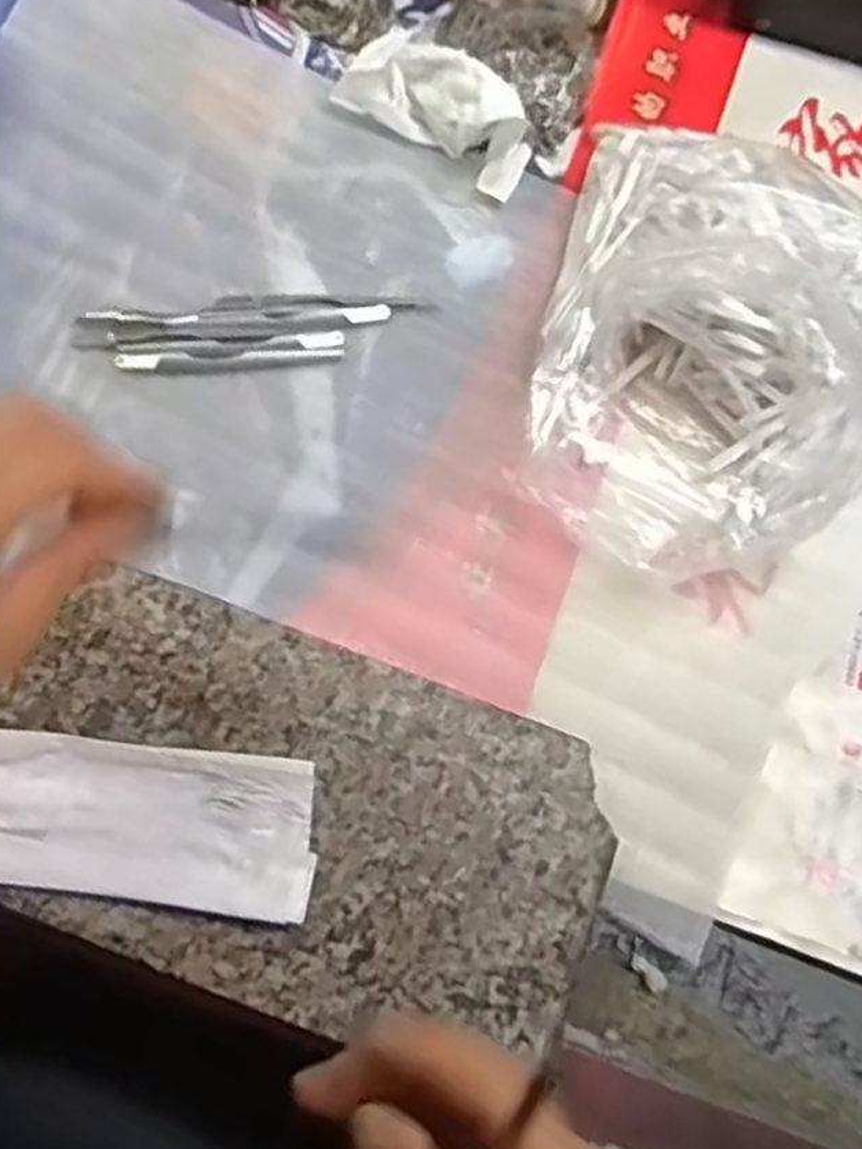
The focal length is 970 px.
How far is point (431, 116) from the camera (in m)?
0.452
